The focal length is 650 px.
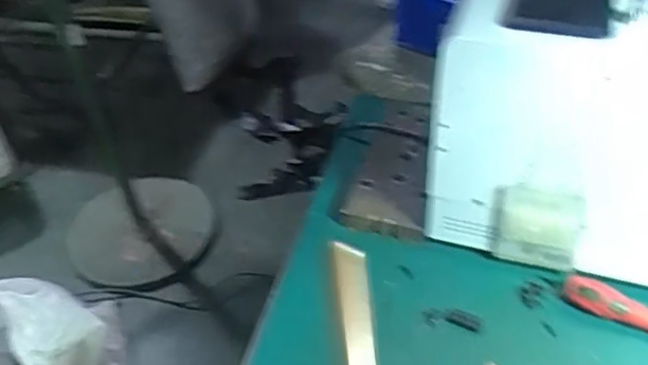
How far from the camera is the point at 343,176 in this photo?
2.890 ft

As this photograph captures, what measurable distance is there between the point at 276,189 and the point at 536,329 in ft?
4.975

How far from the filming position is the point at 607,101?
1.867 ft

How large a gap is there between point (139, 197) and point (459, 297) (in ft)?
4.963

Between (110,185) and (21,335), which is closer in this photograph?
(21,335)

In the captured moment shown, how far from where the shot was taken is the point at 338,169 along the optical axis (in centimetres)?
89.6

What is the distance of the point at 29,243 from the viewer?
6.637ft

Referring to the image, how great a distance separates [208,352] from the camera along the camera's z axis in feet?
5.511

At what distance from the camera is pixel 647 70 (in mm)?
547

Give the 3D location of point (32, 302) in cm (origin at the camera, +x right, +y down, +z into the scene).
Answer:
(-44.7, 18.3, 98.9)

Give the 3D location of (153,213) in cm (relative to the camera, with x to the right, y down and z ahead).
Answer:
(-53.4, 9.5, 201.1)

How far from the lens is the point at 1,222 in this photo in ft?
7.021

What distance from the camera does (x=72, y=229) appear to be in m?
2.001

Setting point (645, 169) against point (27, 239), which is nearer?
point (645, 169)

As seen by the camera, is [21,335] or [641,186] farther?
[21,335]

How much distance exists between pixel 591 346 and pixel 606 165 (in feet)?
0.640

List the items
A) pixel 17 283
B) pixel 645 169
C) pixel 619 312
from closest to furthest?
1. pixel 645 169
2. pixel 619 312
3. pixel 17 283

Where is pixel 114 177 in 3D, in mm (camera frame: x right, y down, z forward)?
(-695, -19, 2130)

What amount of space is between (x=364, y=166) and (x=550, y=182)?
277 millimetres

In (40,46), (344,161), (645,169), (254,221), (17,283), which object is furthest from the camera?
(40,46)

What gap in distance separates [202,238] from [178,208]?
15.4 cm

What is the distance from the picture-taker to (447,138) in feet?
2.147

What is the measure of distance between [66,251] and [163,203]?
31.7 centimetres
